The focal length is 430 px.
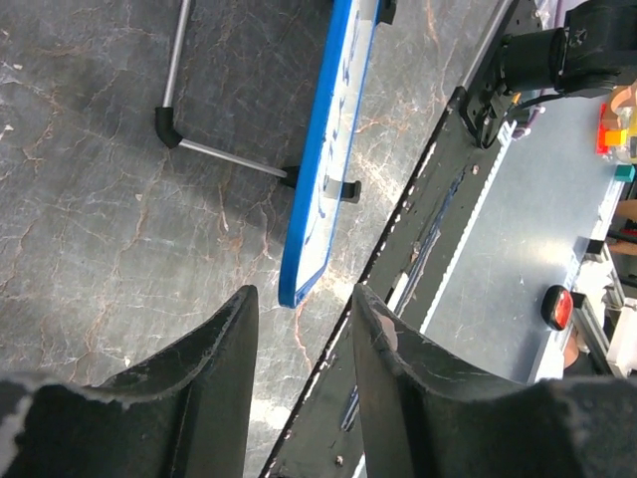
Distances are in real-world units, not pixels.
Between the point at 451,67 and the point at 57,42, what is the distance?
1.219 feet

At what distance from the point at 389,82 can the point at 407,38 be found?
1.87 inches

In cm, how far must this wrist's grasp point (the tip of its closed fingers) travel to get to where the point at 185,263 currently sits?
16.4

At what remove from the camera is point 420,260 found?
46.5 cm

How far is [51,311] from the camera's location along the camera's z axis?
9.45 inches

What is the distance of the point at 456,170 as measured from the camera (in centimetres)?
48.7

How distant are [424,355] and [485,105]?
0.472m

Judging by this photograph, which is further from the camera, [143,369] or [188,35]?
[188,35]

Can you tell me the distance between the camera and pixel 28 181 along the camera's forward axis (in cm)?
22.4

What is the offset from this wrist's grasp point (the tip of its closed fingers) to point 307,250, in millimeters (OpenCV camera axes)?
(1, -15, 2)

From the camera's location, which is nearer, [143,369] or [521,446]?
[521,446]

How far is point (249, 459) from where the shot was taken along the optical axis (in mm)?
352

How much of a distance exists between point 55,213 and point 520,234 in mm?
580

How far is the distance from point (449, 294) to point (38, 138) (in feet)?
1.432

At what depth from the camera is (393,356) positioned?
86mm

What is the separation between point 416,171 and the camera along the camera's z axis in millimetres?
446

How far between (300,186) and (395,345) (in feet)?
0.210

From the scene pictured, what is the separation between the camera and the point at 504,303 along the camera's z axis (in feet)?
2.018

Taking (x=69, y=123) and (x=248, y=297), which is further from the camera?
(x=69, y=123)

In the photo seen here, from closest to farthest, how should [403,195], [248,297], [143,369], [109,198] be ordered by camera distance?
1. [143,369]
2. [248,297]
3. [109,198]
4. [403,195]

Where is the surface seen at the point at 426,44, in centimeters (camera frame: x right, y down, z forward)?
(10.6, -19.1, 42.4)

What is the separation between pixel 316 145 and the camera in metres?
0.138

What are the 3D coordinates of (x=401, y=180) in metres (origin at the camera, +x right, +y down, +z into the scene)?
(0.082, -0.058, 0.429)

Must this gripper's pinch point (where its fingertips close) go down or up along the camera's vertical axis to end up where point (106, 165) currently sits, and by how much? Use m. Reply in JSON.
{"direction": "up", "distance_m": 0.062}

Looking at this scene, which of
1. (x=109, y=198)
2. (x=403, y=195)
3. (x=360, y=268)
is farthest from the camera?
(x=403, y=195)

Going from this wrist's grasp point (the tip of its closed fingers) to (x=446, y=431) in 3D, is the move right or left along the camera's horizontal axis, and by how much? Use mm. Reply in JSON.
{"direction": "right", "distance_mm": 20}

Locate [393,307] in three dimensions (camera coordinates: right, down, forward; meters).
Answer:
(0.078, 0.071, 0.448)
